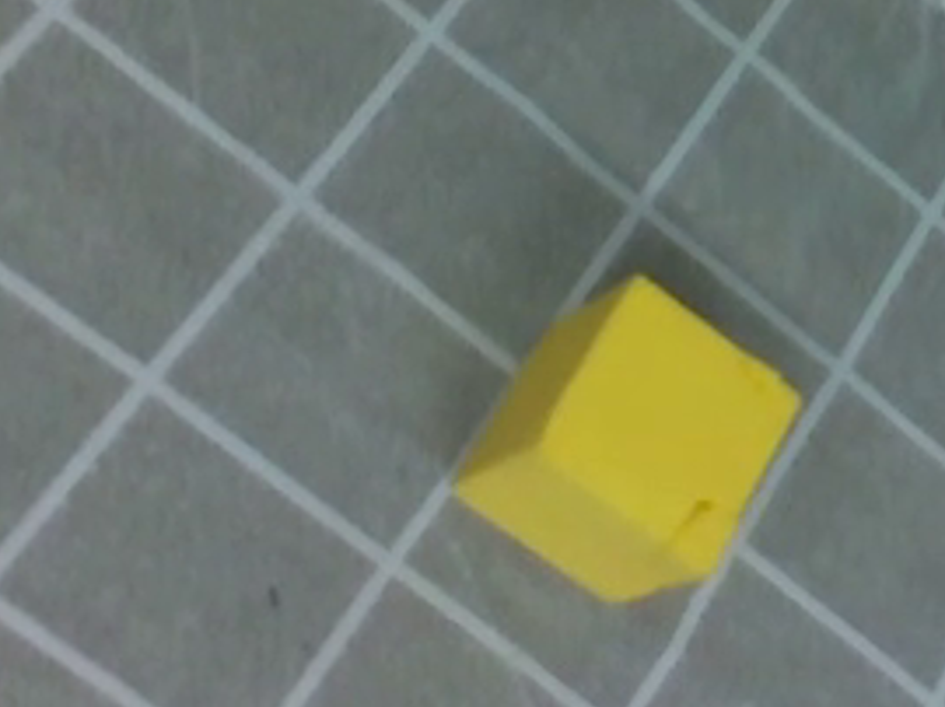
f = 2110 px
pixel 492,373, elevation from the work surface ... 0 mm
